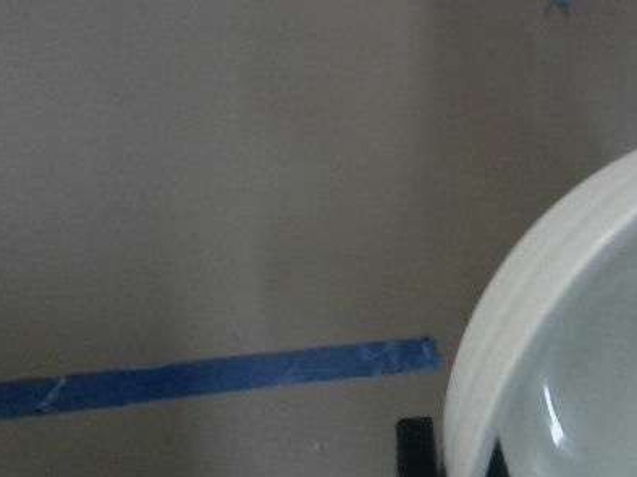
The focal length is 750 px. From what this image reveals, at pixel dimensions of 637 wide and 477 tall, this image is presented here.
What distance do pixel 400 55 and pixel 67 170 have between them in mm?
91

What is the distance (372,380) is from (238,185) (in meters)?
0.07

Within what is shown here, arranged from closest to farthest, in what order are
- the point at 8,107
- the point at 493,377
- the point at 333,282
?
the point at 493,377 < the point at 8,107 < the point at 333,282

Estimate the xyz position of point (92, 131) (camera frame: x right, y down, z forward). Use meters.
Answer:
(-0.056, -0.027, 0.193)

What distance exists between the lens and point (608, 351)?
0.665ft

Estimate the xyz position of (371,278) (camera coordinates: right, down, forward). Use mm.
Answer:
(15, 11, 211)

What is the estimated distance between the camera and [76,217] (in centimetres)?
19.7

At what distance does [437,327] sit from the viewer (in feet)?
0.71

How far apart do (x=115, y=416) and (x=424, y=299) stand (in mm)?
90

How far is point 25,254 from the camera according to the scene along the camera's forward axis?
7.79 inches

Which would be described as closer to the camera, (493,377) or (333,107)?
(493,377)

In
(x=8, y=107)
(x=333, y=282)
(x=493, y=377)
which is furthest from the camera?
(x=333, y=282)

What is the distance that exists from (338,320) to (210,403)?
4.2 centimetres

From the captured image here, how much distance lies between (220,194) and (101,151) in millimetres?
32

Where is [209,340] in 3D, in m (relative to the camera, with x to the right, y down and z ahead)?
(-0.029, 0.028, 0.209)

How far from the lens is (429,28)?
19.8 centimetres

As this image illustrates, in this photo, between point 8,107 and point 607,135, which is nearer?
point 8,107

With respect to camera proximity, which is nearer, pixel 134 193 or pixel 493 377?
pixel 493 377

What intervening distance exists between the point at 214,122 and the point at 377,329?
74mm

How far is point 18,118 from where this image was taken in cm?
19.0

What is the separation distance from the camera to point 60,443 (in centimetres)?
21.0

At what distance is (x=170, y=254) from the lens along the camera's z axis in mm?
203

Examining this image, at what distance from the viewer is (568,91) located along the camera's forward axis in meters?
0.21
